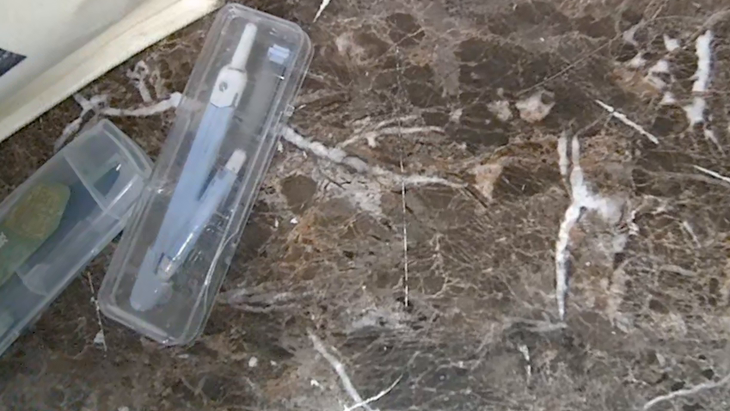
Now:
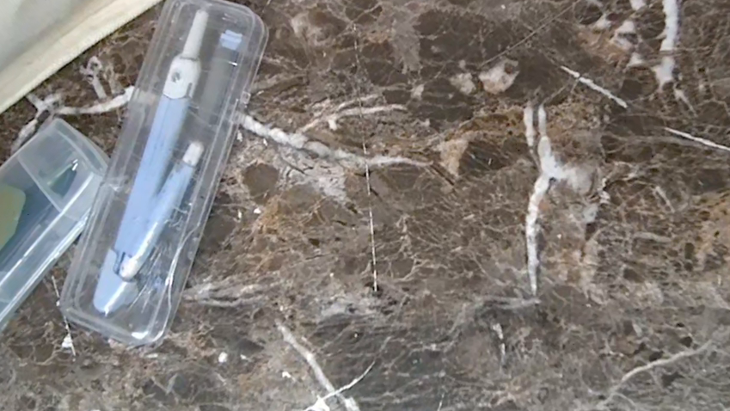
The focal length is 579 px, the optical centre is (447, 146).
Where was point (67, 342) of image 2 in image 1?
[99, 338]
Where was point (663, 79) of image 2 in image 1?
[694, 119]
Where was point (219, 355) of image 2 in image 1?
[250, 359]
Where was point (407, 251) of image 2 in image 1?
[439, 269]
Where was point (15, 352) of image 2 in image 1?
[47, 344]
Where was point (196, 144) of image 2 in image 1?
[240, 152]
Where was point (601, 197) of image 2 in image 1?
[630, 228]
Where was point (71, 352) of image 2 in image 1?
[103, 348]
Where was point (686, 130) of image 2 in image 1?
[714, 169]
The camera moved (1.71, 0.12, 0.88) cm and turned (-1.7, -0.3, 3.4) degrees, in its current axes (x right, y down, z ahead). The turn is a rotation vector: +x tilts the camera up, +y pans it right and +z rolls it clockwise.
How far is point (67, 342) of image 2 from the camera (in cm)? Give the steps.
In image 1: (99, 338)
Lens distortion: small, but non-square pixels can throw off triangulation
Depth ~ 25.4 cm
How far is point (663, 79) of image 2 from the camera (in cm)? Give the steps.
In image 1: (694, 119)
Lens distortion: small
Without the rotation = (694, 119) rotated by (1.7, 0.3, -3.4) degrees = (696, 87)
Shift in x = 696 - 663 = 33 px
Pixels from centre = 696 - 447 = 249 px
Depth = (focal length * move right - pixels from centre * move ahead) / shift = (579 * 1.71 - 249 * 0.88) / 33 = (990.09 - 219.12) / 33 = 770.97 / 33 = 23.4 cm
